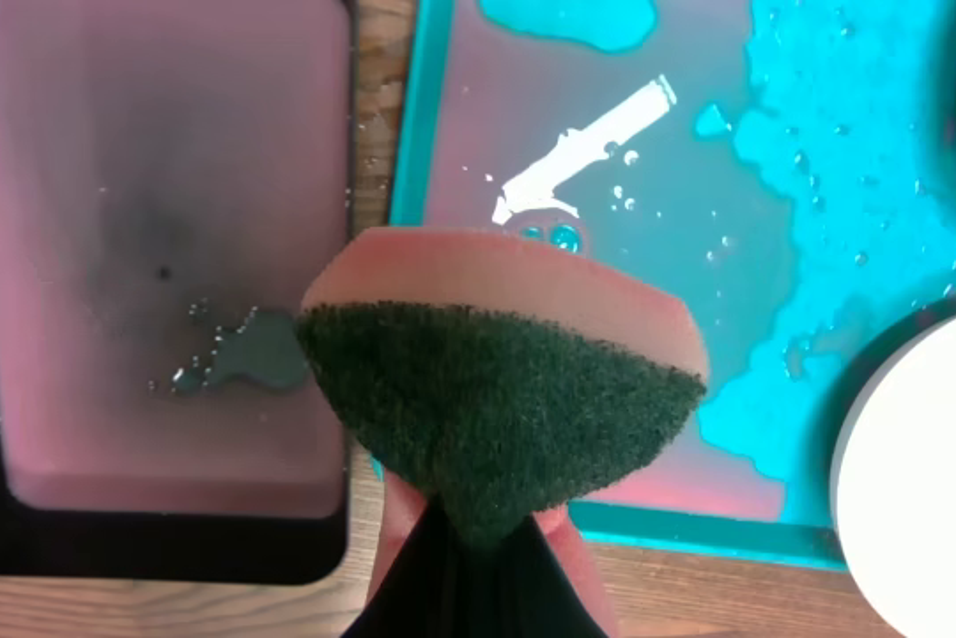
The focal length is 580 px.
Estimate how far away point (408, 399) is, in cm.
7.7
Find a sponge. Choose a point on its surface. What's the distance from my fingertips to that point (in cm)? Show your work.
Where the fingertips would meet: pixel (469, 524), depth ≈ 9.5 cm
Sponge: pixel (510, 362), depth ≈ 7.2 cm
Forward = object depth - fingertip depth = 7.2 - 9.5 = -2.3 cm
Right of the fingertips ≈ 0.5 cm
Down from the fingertips ≈ -2.9 cm
Straight-line distance = sqrt(forward^2 + right^2 + down^2) = sqrt((-2.3)^2 + 0.5^2 + (-2.9)^2) = 3.7 cm
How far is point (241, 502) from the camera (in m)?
0.29
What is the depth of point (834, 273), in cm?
27.7
